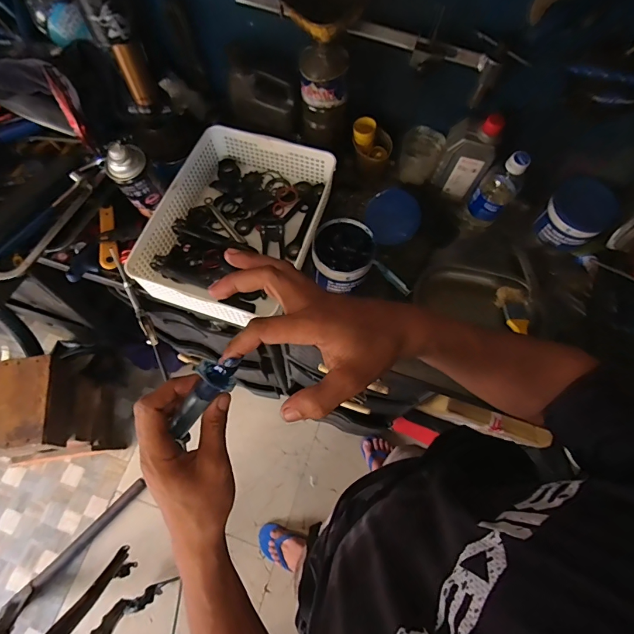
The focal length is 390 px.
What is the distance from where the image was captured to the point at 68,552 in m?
1.293

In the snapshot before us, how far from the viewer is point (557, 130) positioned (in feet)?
2.017

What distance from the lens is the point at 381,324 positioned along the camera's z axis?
1.030 feet

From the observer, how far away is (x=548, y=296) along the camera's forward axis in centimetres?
68.2

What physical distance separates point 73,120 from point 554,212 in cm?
77.8

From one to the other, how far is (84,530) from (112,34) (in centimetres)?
150.1

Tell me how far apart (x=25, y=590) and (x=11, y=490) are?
1.035 ft

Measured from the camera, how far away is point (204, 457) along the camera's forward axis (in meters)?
0.323

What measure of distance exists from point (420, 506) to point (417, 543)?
0.204ft

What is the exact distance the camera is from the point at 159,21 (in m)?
0.664

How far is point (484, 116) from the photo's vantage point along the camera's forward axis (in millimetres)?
627

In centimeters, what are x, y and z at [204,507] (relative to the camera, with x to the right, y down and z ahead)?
(-9.1, 15.4, 31.3)

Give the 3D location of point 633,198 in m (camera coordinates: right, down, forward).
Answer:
(0.521, -0.195, 0.657)

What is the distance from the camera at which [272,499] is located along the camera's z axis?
1.341 metres

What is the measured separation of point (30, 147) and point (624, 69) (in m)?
0.905

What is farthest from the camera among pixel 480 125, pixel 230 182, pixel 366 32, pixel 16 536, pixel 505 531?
pixel 16 536

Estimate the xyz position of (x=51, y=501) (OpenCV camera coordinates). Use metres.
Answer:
(-0.912, 0.633, 1.315)

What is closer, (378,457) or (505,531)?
(505,531)

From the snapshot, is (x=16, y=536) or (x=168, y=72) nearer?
(x=168, y=72)

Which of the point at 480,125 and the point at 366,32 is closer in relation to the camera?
the point at 366,32

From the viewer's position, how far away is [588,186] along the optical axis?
2.228 ft

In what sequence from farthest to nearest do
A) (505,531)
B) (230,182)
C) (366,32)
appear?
(230,182) → (366,32) → (505,531)

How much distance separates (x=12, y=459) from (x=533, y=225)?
164.4 centimetres
